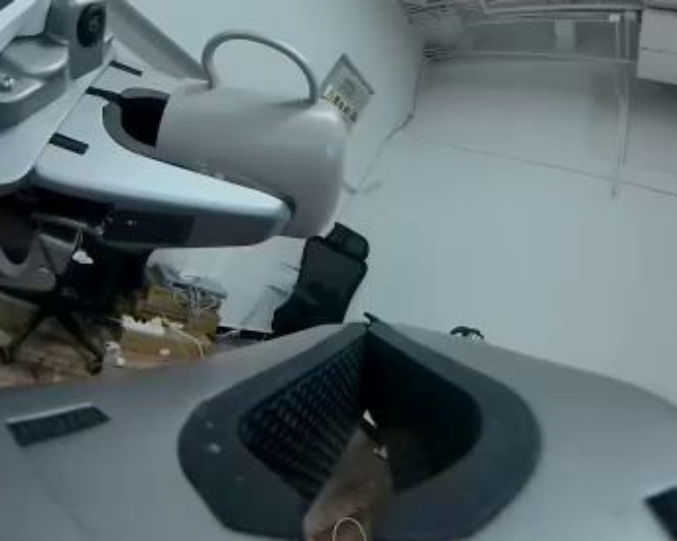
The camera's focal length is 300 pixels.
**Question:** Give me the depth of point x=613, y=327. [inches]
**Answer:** 48

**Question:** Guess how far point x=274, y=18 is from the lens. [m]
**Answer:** 1.29

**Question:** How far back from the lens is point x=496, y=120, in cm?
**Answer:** 181

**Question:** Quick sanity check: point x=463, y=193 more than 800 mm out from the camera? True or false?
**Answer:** True.

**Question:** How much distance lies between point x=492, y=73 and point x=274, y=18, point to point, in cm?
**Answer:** 179

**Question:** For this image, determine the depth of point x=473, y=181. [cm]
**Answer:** 186

